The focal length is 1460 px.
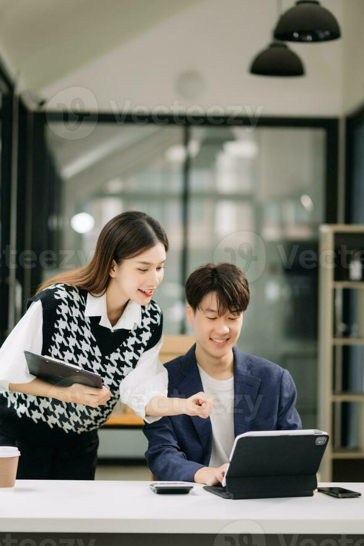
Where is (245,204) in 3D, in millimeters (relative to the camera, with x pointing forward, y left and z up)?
(11319, -490, 530)

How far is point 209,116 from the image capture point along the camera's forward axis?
1127 centimetres

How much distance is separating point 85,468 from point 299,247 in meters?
7.00

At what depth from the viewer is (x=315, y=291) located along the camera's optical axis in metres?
11.3

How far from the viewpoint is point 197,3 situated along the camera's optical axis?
1144 cm

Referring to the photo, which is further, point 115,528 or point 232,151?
point 232,151

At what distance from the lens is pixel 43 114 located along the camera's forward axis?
11234 mm

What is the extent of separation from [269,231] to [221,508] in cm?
793

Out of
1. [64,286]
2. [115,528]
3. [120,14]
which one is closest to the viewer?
[115,528]

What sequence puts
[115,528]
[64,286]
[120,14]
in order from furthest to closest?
[120,14], [64,286], [115,528]

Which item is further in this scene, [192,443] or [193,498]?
[192,443]

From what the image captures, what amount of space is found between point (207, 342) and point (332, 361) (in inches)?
203

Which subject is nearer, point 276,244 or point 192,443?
point 192,443

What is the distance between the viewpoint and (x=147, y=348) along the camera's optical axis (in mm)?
4265

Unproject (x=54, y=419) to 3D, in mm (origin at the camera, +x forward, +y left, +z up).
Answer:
(4217, 369, -425)

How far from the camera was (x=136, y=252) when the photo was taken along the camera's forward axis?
4.08 m

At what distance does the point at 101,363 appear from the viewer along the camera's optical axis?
13.7ft

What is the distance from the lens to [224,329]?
4.29m

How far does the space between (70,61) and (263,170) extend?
1720 millimetres

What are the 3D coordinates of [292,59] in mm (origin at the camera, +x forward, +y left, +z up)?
(8572, -651, 1256)

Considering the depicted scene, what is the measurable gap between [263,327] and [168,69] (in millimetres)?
2144

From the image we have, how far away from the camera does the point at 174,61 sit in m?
11.4

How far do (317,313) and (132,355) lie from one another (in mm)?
7225
